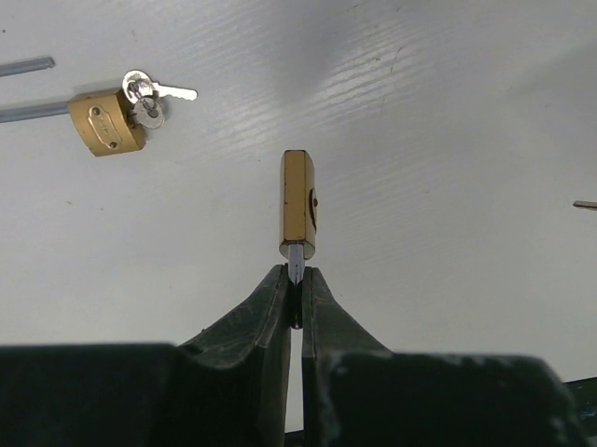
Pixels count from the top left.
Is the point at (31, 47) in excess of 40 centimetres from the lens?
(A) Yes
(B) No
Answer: (B) No
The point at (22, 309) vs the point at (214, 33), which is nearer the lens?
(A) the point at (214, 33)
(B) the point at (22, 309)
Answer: (A) the point at (214, 33)
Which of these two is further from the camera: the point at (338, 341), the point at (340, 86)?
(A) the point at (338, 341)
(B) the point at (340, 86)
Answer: (B) the point at (340, 86)
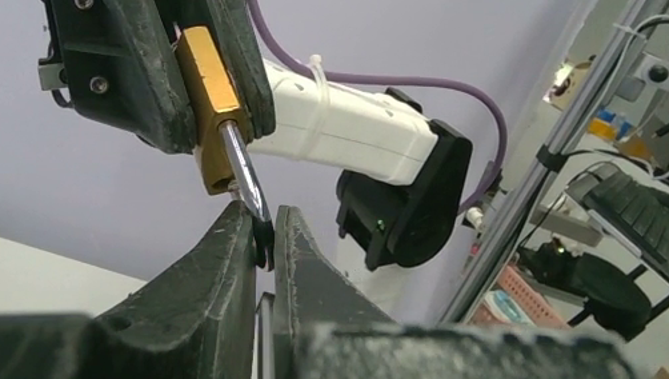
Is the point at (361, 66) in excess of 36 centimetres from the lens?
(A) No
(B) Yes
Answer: (B) Yes
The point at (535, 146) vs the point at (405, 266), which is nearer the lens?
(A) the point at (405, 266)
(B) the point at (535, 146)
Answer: (A) the point at (405, 266)
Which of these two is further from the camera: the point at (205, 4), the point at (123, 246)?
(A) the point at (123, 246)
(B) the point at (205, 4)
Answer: (A) the point at (123, 246)
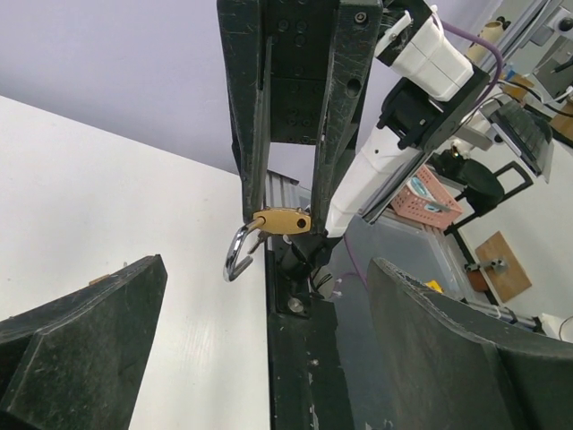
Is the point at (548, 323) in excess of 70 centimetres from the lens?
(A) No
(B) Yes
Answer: (B) Yes
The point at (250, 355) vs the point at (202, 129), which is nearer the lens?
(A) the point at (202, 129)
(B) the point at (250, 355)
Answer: (B) the point at (250, 355)
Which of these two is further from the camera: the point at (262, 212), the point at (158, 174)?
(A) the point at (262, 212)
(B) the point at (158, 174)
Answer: (B) the point at (158, 174)
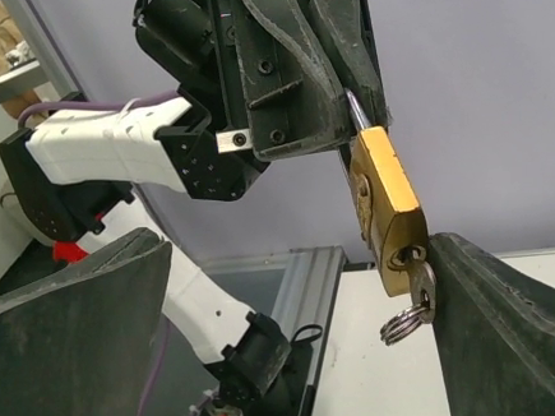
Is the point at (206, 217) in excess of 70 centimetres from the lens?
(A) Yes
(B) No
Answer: (A) Yes
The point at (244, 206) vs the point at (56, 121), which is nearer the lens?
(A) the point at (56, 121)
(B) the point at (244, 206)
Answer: (A) the point at (56, 121)
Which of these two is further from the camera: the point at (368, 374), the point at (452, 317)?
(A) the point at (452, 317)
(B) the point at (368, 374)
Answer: (B) the point at (368, 374)
